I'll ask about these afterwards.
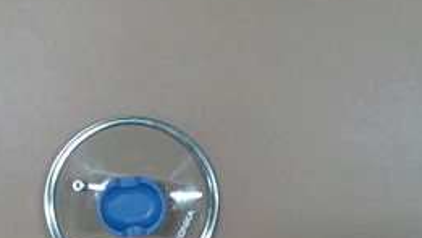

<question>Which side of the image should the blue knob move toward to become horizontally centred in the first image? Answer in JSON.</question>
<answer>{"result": "right"}</answer>
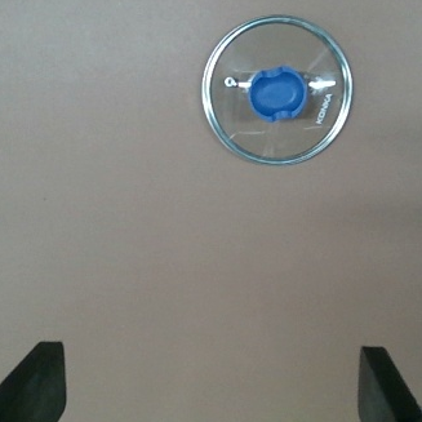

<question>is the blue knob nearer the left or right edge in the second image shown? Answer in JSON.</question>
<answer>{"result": "right"}</answer>
